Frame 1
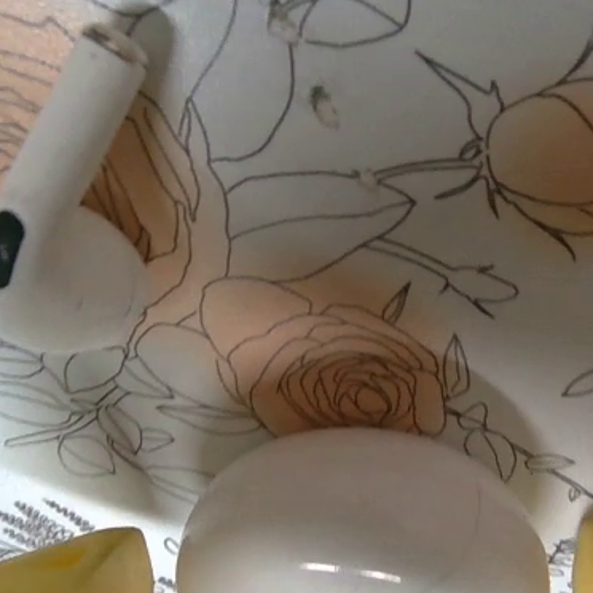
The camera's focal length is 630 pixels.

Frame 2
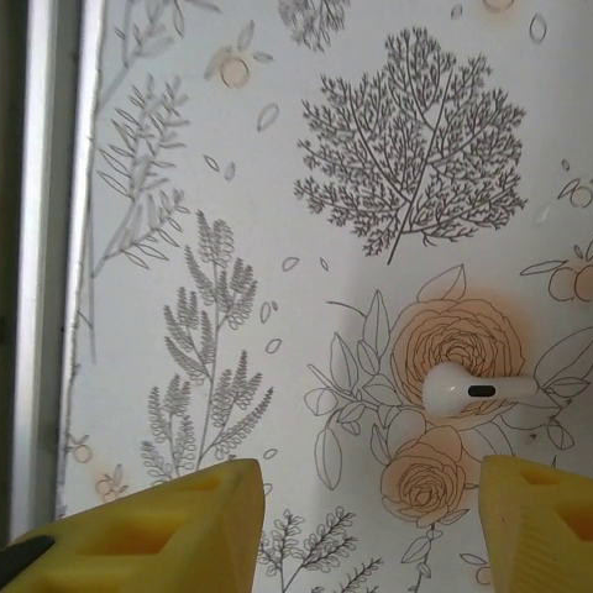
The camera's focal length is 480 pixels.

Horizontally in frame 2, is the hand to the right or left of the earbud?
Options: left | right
left
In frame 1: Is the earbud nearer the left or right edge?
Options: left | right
left
